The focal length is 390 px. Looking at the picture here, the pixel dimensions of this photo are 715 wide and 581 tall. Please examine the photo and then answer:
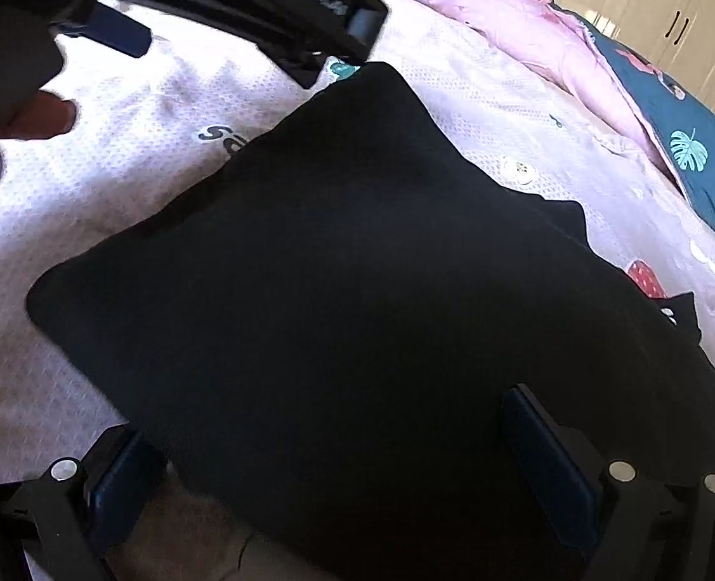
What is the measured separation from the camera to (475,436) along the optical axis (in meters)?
0.105

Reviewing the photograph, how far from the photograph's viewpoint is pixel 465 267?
0.140 m

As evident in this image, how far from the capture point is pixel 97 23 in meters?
0.116

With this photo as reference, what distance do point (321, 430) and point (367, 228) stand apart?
7.3 centimetres

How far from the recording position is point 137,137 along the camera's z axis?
166mm

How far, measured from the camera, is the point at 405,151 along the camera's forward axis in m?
0.176

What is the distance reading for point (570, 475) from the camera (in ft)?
0.230

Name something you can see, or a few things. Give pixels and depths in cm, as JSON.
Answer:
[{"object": "pink duvet", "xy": [505, 22], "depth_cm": 82.9}]

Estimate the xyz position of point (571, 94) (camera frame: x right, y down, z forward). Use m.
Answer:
(0.577, -0.513, 0.825)

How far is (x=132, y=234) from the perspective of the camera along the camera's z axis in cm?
11.3

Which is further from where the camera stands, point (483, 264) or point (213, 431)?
point (483, 264)

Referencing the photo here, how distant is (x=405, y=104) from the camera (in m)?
0.188

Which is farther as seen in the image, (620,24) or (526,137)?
(620,24)

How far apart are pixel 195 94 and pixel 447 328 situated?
204mm

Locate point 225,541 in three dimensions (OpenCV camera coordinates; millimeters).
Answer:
(-33, 65, 80)

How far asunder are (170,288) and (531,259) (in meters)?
0.140

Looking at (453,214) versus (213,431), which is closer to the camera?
(213,431)

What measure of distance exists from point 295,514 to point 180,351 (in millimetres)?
51
